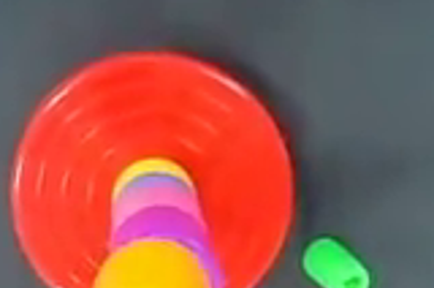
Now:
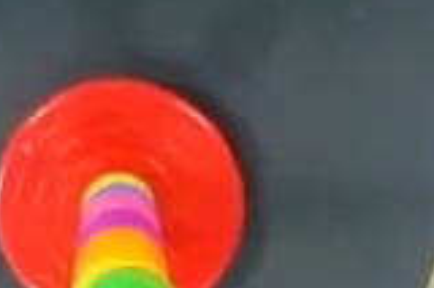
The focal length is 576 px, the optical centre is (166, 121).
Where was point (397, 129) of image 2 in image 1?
out of view
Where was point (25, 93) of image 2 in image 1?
[39, 74]
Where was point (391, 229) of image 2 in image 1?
out of view
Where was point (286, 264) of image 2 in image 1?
[338, 240]
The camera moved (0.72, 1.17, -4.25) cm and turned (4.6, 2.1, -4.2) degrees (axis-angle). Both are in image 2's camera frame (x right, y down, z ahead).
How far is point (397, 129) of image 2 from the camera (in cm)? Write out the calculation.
Match in image 1: out of view, so can't triangulate
Depth ≈ 41.2 cm
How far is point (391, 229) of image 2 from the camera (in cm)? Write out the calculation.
Match in image 1: out of view, so can't triangulate
Depth ≈ 41.1 cm
